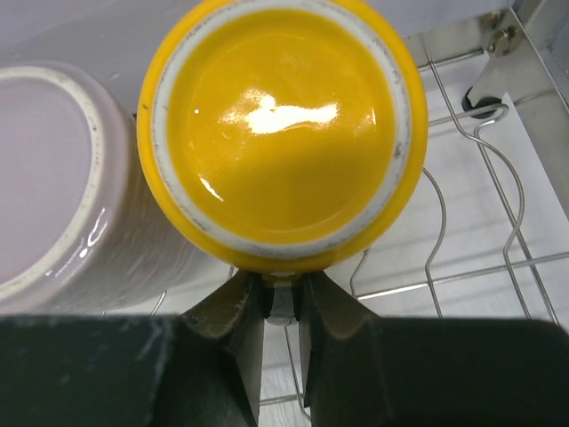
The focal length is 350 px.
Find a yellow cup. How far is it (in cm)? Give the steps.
Pixel: (283, 124)
Opposite edges: (138, 136), (426, 136)
Size in pixels = 426 - 138 = 288 px
True size ~ 7.6 cm
Distance = focal length * true size / size in pixels = 350 * 7.6 / 288 = 9.2 cm
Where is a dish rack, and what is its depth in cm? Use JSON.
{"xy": [476, 246], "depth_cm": 21.3}
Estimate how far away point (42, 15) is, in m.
0.176
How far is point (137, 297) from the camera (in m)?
0.166
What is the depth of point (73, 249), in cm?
11.1
